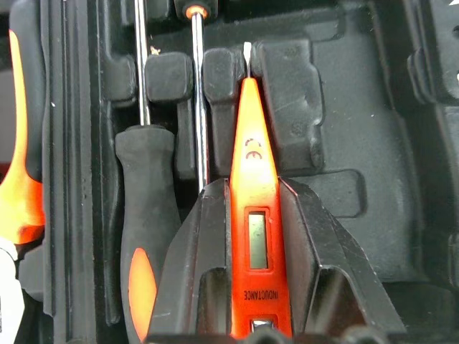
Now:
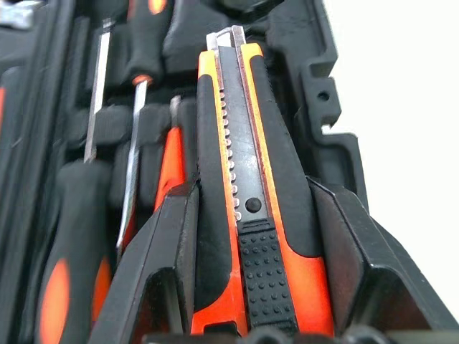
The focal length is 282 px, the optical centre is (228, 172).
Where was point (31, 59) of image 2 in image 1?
out of view
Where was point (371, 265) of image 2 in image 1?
on the gripper
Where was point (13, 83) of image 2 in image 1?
[29, 17]
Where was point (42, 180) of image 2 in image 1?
[96, 151]
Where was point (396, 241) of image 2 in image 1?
on the gripper
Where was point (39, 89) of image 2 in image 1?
[66, 29]
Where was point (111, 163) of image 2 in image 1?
[173, 124]
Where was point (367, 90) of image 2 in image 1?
out of view
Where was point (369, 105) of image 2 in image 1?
out of view
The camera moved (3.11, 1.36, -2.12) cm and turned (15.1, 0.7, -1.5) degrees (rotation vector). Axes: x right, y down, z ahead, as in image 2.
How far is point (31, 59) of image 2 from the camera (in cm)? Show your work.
In image 1: out of view, so can't triangulate
Depth by eye ≈ 14.7 cm
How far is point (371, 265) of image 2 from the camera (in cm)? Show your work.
In image 1: it moves with the camera, so can't triangulate
Depth by eye ≈ 5.6 cm
